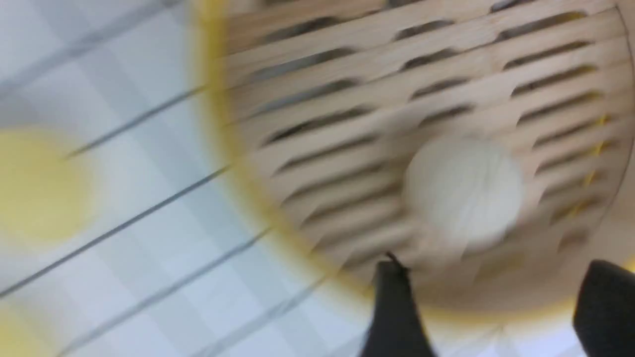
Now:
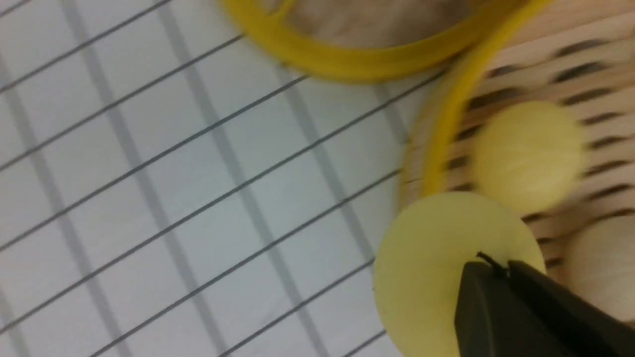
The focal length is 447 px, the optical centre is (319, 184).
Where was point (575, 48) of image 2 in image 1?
out of view
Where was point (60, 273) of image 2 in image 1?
out of view
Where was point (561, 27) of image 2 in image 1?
out of view
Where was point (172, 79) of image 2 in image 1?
out of view
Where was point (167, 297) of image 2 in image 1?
out of view
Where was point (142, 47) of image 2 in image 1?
out of view
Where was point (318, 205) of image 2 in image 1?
[130, 111]
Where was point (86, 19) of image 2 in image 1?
out of view
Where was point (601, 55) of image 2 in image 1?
out of view
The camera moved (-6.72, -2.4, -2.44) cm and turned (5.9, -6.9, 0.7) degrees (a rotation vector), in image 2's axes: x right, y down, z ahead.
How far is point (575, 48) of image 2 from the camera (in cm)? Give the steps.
In image 1: out of view, so can't triangulate
Depth by eye ~ 23.3 cm
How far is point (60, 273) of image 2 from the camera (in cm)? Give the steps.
In image 1: out of view, so can't triangulate
Depth by eye ~ 25.7 cm
